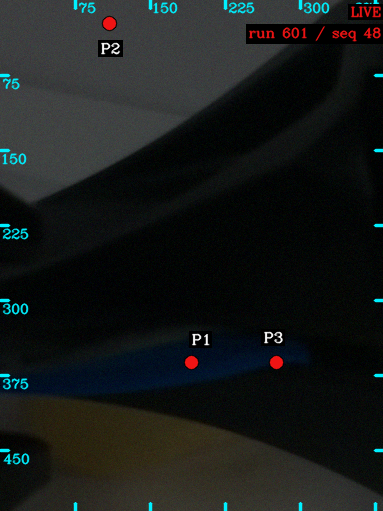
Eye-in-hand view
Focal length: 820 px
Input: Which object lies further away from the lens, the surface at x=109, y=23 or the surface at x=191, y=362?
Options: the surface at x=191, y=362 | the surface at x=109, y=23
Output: the surface at x=109, y=23
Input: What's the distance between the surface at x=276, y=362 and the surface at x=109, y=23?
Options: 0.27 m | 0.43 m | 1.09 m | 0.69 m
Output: 0.43 m
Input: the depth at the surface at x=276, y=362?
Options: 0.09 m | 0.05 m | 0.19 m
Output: 0.09 m
